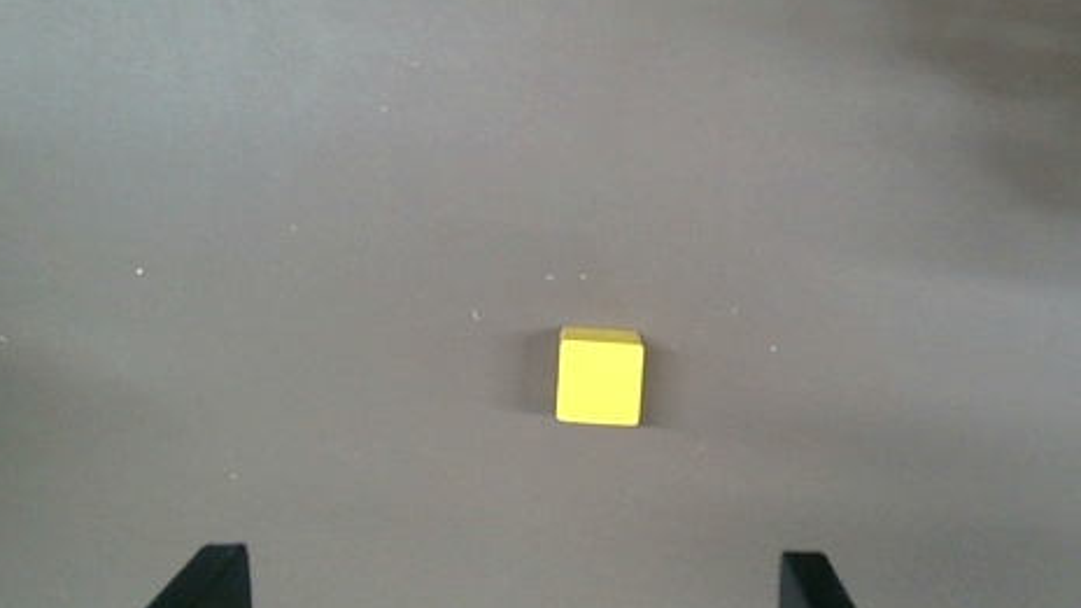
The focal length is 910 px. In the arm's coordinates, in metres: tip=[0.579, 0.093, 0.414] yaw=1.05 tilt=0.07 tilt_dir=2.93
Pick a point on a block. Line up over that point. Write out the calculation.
Block: at (602, 380)
Going straight down, the gripper lands at: (575, 307)
Gap right in the picture ≈ 0.016 m
Gap up in the picture ≈ -0.038 m
Picture right, in the arm's axes = (cos(yaw), sin(yaw)) = (cos(1.05), sin(1.05)) = (0.498, 0.867)
Picture up, in the arm's axes = (-sin(yaw), cos(yaw)) = (-0.867, 0.498)
Move = gap right × picture right + gap up × picture up = 0.016 × (0.498, 0.867) + (-0.038) × (-0.867, 0.498) = (0.041, -0.005) m
New position = tip + move = (0.579, 0.093) + (0.041, -0.005) = (0.620, 0.088) m
Length of the move = √(0.041² + (-0.005)²) = 0.041 m
Lined up to begin with (within 0.02 m)? 0.041 ≥ 0.02, so no
